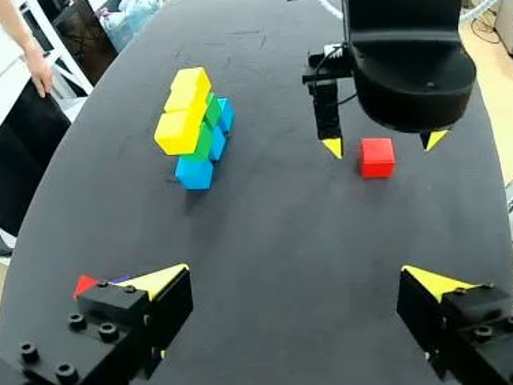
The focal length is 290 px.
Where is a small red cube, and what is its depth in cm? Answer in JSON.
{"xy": [376, 151], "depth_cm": 27.8}
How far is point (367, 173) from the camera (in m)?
0.289
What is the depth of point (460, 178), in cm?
28.1
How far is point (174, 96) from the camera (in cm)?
27.2
